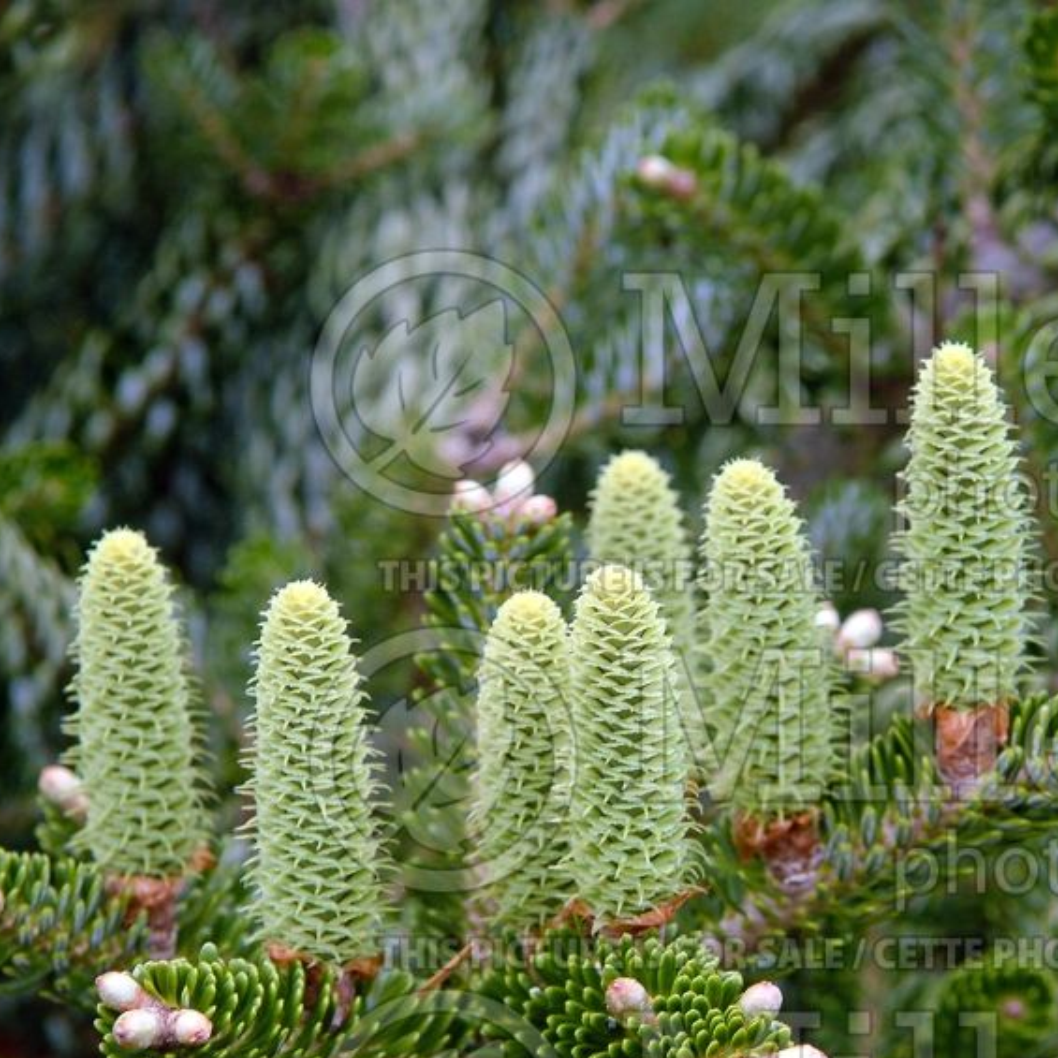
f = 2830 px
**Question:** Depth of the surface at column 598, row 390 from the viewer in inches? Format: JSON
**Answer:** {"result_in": 20}

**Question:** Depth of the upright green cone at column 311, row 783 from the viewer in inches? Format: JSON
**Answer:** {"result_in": 14}

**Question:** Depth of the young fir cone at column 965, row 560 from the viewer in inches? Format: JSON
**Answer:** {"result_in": 14}

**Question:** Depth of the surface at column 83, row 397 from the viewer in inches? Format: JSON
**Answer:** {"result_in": 21}

